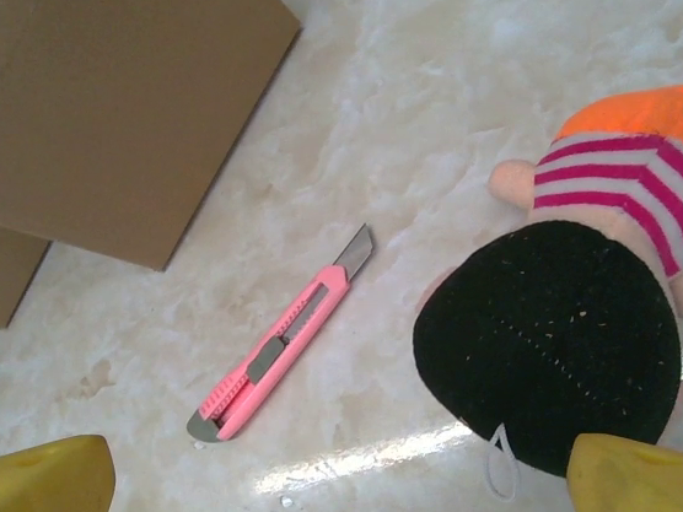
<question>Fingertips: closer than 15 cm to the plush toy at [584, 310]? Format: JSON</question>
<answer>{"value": true}</answer>
